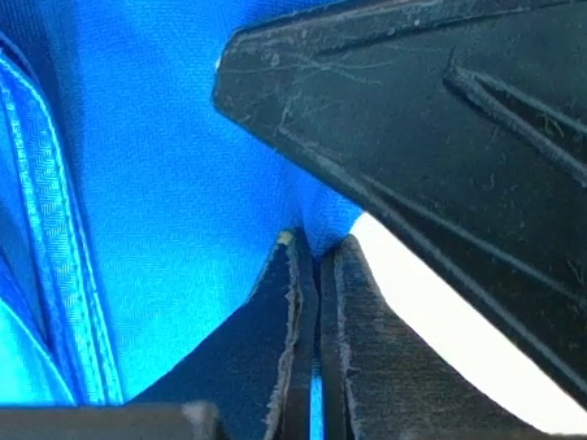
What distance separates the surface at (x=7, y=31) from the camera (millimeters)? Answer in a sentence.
The distance from the camera to the surface at (x=7, y=31) is 132 mm.

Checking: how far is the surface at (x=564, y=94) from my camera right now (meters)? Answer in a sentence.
The camera sees the surface at (x=564, y=94) at a depth of 0.10 m.

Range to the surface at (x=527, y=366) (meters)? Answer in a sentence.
The range from the camera to the surface at (x=527, y=366) is 0.22 m.

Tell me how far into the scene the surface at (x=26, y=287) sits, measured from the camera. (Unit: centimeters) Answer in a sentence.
The camera is separated from the surface at (x=26, y=287) by 15 cm.

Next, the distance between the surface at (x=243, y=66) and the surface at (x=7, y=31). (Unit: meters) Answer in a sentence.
The surface at (x=243, y=66) and the surface at (x=7, y=31) are 0.04 m apart.

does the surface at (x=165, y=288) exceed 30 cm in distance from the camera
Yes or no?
no

